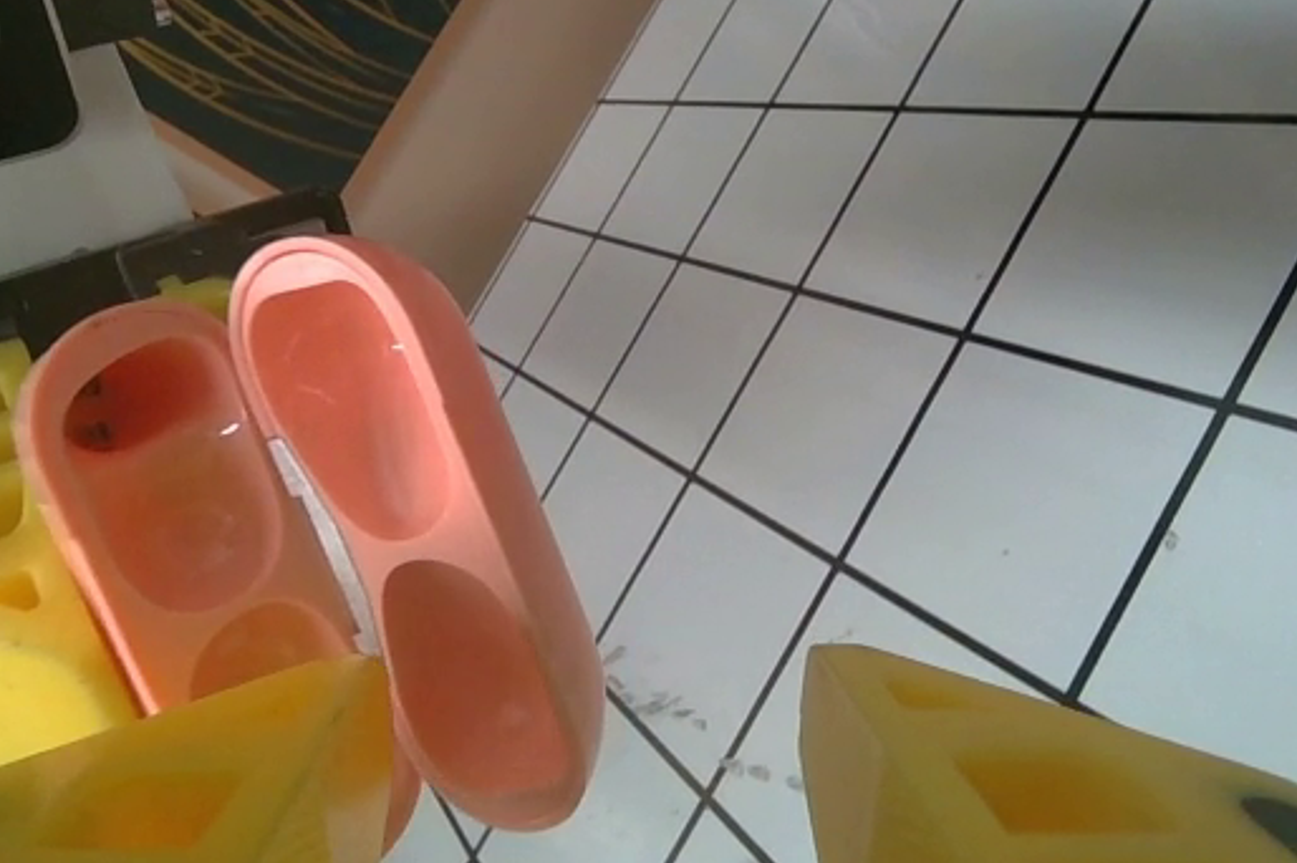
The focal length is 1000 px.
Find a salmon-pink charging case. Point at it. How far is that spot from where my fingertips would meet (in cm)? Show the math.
Where the fingertips would meet: pixel (596, 701), depth: about 9.3 cm
Salmon-pink charging case: pixel (354, 372), depth: about 9.9 cm
Forward = object depth - fingertip depth = 9.9 - 9.3 = 0.6 cm
Right of the fingertips: about -2.4 cm
Down from the fingertips: about -3.1 cm
Straight-line distance = sqrt(forward^2 + right^2 + down^2) = sqrt(0.6^2 + (-2.4)^2 + (-3.1)^2) = 4.0 cm
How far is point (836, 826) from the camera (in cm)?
8.2
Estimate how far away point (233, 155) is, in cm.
69.8
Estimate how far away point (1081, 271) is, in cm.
35.7
